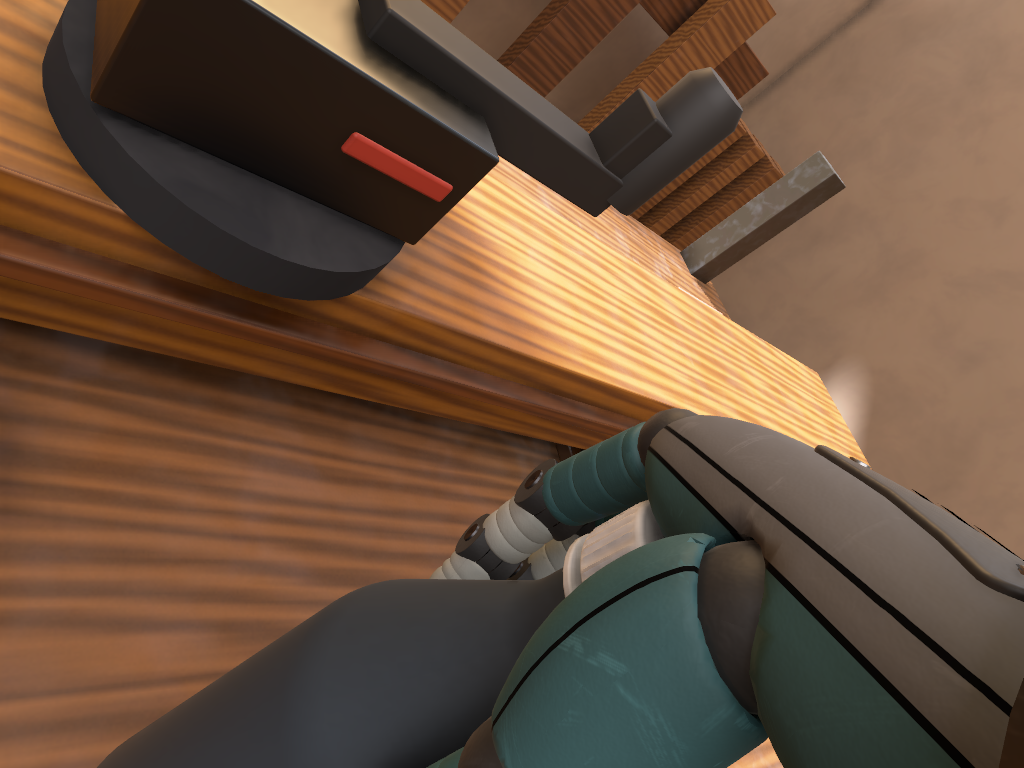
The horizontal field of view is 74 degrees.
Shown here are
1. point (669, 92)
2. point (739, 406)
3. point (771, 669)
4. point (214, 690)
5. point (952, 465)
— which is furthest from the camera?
point (952, 465)

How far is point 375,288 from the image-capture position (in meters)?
0.38

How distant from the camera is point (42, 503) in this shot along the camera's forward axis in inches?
11.96

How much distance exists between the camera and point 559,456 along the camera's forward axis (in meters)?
0.63

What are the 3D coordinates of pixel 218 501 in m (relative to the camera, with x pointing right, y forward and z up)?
(-0.158, 0.365, -0.063)

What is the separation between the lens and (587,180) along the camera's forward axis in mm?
408

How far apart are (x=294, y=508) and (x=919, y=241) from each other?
6.153 feet

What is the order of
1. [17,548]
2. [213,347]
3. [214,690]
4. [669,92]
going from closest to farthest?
1. [214,690]
2. [17,548]
3. [213,347]
4. [669,92]

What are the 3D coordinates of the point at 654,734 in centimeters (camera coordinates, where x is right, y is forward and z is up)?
(1.5, 7.2, -3.8)

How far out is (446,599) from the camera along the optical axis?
12.4 cm

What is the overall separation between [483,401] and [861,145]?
190.9cm

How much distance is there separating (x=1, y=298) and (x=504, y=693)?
32.2cm

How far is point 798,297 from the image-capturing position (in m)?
1.96

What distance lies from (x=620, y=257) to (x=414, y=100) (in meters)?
0.44

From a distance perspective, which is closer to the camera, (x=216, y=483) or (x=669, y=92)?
(x=216, y=483)

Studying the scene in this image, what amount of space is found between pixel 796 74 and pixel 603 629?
242.8cm

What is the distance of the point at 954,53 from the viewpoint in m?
1.81

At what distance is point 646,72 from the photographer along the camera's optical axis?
5.317ft

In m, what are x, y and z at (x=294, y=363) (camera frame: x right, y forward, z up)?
(-0.128, 0.400, 0.012)

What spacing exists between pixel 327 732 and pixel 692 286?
1.25 metres

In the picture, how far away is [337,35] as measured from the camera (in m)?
0.28

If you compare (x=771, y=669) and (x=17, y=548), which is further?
(x=17, y=548)

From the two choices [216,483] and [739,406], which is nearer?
[216,483]
